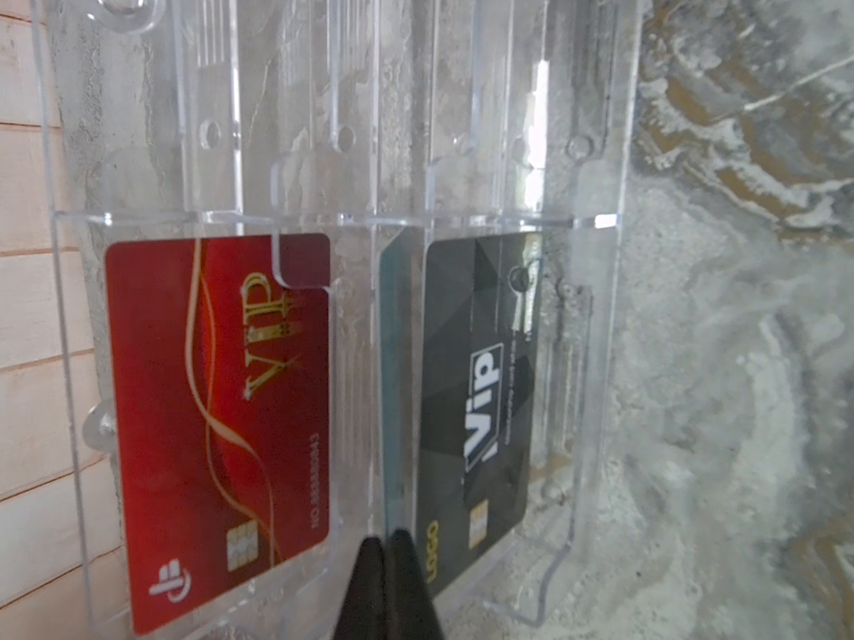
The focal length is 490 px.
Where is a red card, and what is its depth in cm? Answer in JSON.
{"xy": [221, 392], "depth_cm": 9.8}
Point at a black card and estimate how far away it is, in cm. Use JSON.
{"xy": [450, 541], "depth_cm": 11.7}
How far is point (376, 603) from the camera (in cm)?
7.5
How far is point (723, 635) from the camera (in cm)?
13.0
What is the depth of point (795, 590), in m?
0.120
